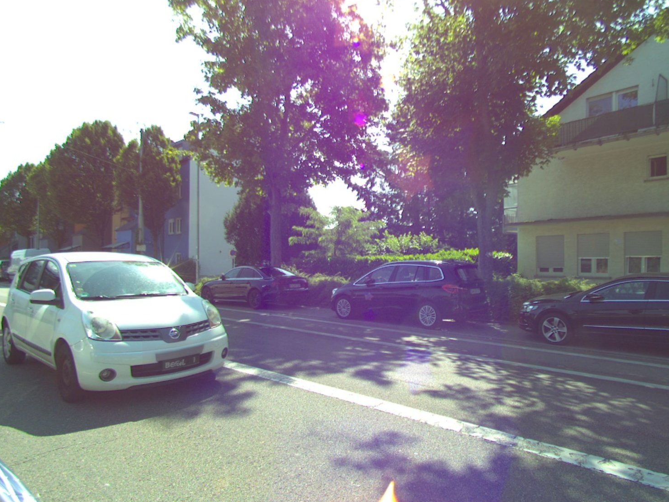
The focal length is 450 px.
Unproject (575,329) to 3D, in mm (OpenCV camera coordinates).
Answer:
(4579, 1454, 8353)

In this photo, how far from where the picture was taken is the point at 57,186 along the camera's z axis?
127 ft

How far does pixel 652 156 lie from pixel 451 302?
11778mm

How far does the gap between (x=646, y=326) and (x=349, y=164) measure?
46.1 ft

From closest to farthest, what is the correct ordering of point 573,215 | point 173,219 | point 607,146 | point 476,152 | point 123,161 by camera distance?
1. point 476,152
2. point 607,146
3. point 573,215
4. point 123,161
5. point 173,219

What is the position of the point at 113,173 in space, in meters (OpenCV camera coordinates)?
(-18.49, -6.34, 39.37)

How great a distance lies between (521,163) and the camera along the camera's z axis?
11668 millimetres

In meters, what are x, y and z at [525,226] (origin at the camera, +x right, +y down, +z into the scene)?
(8.22, -1.04, 19.01)

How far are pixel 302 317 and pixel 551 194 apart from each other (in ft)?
40.5

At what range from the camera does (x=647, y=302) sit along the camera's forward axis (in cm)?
761

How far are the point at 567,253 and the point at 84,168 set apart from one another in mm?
36644

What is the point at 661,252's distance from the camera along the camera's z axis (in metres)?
15.7

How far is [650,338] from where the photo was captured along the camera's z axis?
7492 mm

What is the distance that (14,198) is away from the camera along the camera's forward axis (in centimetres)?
5382

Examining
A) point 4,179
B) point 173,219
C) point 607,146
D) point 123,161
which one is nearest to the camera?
point 607,146

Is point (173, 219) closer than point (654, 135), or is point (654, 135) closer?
point (654, 135)

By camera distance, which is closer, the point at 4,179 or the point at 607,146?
the point at 607,146

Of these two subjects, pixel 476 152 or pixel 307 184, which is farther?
pixel 307 184

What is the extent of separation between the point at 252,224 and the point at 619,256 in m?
18.0

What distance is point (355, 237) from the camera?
994 inches

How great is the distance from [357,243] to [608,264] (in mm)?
11640

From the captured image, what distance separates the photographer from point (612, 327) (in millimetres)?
7921

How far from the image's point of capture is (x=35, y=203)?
54878mm
